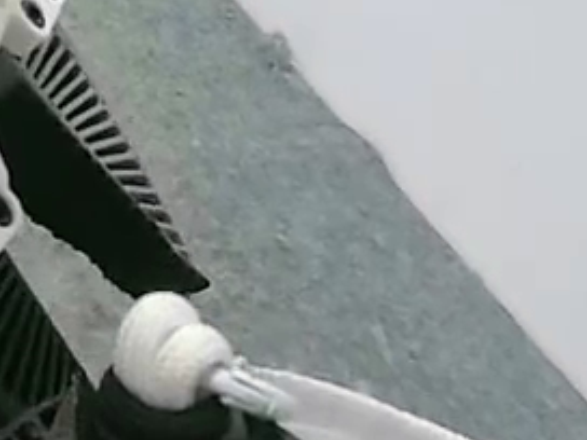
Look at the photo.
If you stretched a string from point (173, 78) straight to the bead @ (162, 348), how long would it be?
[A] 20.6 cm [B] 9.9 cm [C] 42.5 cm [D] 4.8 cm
C
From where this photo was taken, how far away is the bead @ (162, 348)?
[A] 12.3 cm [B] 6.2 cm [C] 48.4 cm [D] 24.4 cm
A
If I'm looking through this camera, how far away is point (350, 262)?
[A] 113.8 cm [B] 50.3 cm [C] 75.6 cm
B
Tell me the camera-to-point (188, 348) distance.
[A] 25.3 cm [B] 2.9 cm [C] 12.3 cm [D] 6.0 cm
C
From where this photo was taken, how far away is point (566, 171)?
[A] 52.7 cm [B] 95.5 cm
A
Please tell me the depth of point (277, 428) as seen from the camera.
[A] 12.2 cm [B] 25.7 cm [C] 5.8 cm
A
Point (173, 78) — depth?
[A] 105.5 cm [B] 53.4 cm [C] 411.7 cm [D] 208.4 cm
B
